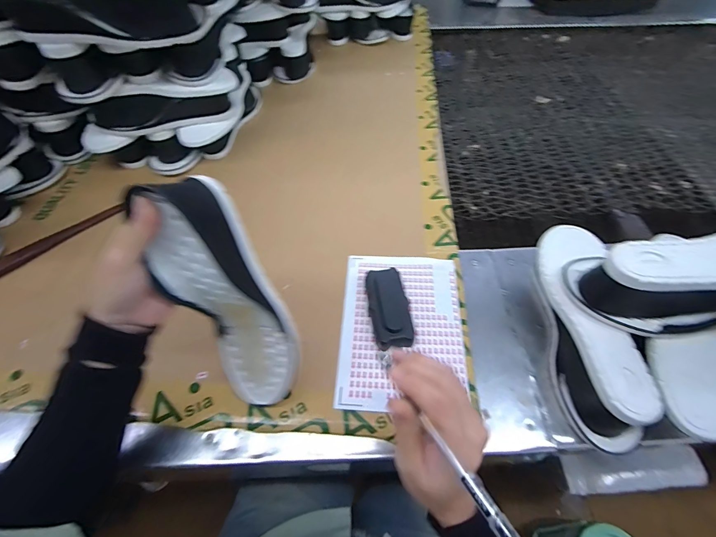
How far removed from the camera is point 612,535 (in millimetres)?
706

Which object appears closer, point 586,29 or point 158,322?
point 158,322

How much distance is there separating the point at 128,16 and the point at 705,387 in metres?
0.822

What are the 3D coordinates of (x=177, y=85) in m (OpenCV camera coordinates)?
(-0.287, -0.292, 0.527)

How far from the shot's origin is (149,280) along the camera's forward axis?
0.268 meters

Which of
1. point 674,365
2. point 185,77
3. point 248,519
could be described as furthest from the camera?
point 185,77

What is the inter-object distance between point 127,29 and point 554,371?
737mm

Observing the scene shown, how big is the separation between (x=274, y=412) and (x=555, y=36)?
119.3 cm

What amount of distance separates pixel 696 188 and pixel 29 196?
1.166m

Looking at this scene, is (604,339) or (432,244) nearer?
(604,339)

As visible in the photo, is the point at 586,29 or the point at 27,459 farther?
the point at 586,29

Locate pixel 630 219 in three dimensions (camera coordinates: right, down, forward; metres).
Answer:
(0.467, -0.083, 0.566)

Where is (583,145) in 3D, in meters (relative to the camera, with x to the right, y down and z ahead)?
(0.455, -0.247, 0.665)

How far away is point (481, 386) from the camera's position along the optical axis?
38.7 cm

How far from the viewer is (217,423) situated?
0.366 meters

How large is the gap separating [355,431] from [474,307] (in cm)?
22.2

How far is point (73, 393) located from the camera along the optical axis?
0.277 m

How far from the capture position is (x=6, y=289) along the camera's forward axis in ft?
1.561

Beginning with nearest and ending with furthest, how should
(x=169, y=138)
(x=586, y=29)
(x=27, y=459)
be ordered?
1. (x=27, y=459)
2. (x=169, y=138)
3. (x=586, y=29)

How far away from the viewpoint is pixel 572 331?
0.359 meters

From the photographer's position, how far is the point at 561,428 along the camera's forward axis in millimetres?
366

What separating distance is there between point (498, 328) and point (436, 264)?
4.57 inches

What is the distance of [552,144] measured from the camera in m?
0.668
